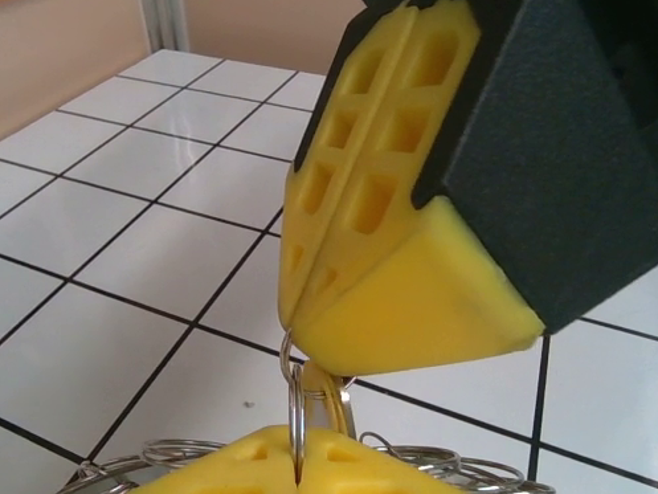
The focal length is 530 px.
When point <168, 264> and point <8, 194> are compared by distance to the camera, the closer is point <168, 264>.
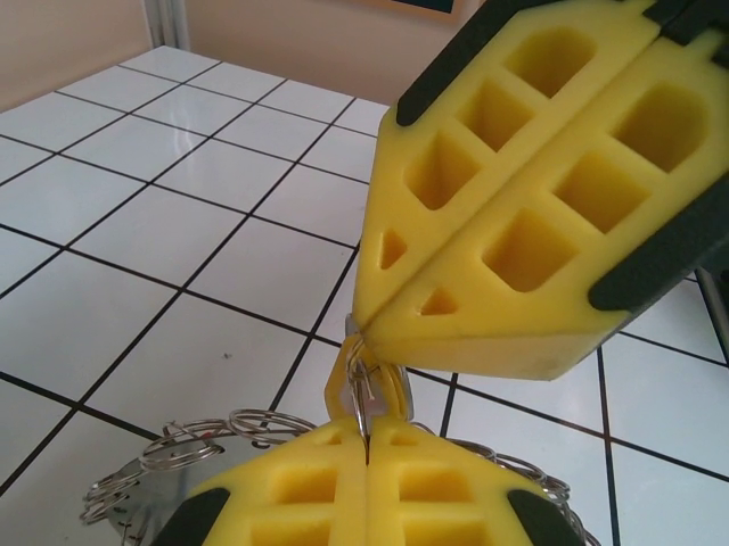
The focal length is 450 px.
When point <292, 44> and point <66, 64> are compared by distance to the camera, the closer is point <66, 64>.
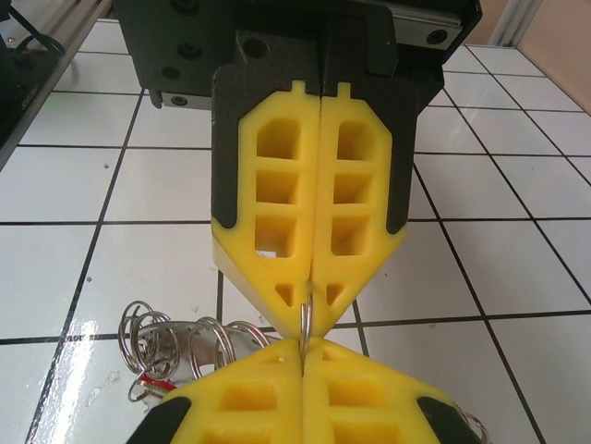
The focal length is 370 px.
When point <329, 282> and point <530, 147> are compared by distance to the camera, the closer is point <329, 282>.
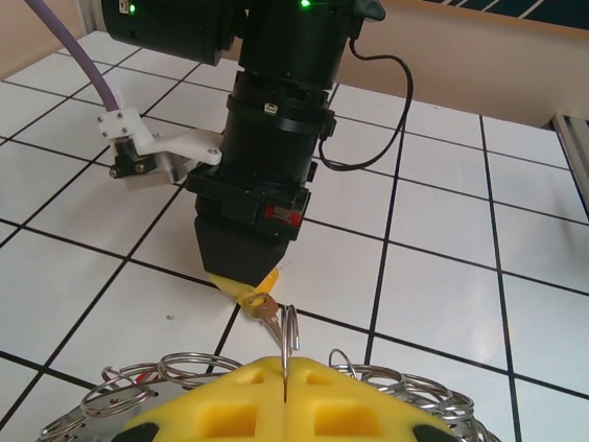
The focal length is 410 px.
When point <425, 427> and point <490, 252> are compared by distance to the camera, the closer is point <425, 427>.
